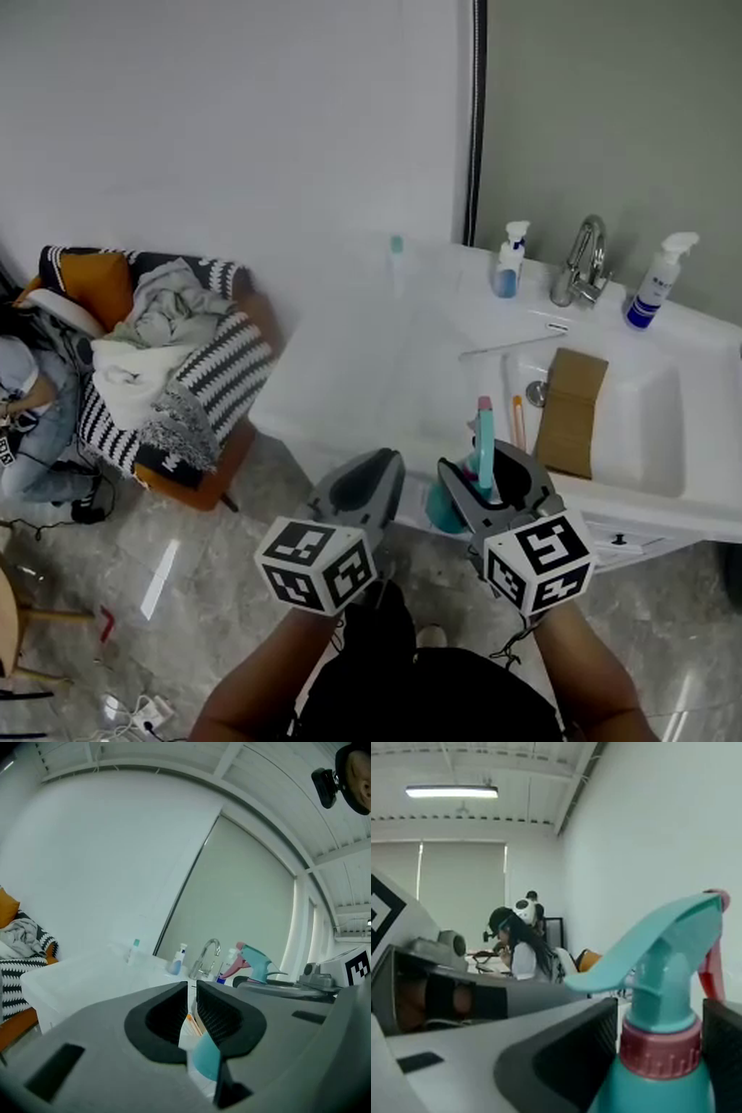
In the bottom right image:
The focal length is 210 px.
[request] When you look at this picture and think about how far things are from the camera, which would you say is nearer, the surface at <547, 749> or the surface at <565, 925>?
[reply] surface at <547, 749>
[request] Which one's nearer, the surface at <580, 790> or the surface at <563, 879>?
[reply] surface at <580, 790>
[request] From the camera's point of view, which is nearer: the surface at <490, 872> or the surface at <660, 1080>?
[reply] surface at <660, 1080>
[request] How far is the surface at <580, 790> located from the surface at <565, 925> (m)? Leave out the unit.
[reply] 2.13
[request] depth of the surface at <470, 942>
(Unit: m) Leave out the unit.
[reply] 4.21
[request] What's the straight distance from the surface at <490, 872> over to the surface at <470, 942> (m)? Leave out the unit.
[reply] 1.30
